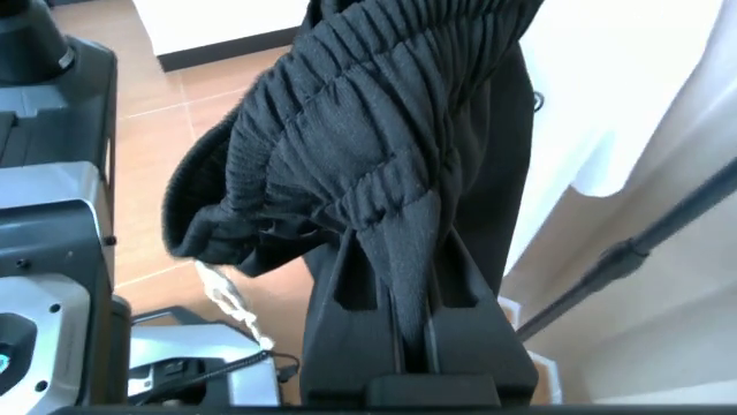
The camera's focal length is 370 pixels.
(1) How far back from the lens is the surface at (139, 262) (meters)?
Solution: 1.269 m
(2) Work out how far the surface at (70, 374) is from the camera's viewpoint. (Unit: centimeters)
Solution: 28.2 cm
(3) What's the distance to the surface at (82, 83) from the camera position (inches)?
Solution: 17.1 in
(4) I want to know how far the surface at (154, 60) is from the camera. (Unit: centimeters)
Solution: 187.8 cm
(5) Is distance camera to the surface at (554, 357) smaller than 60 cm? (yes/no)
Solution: No
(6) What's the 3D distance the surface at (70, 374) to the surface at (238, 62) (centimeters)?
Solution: 194.1 cm
